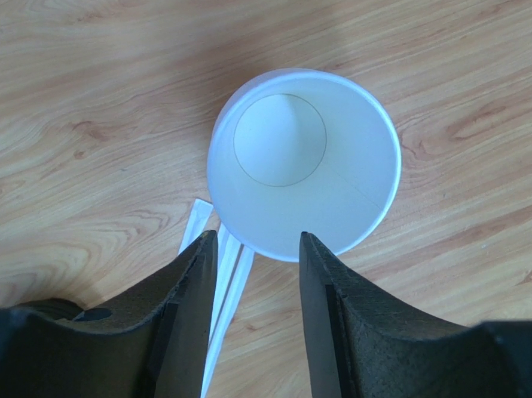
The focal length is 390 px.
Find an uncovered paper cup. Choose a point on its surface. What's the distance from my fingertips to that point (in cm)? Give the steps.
Where the fingertips would meet: pixel (258, 242), depth ≈ 14.9 cm
Uncovered paper cup: pixel (303, 161), depth ≈ 27.3 cm
Ahead = object depth - fingertip depth = 27.3 - 14.9 = 12.4 cm
Right of the fingertips ≈ 3.1 cm
Down from the fingertips ≈ -4.1 cm
Total distance = √(ahead² + right² + down²) = √(12.4² + 3.1² + (-4.1)²) = 13.4 cm
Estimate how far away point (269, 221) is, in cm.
21.7
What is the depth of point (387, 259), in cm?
33.8
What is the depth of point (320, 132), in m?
0.265
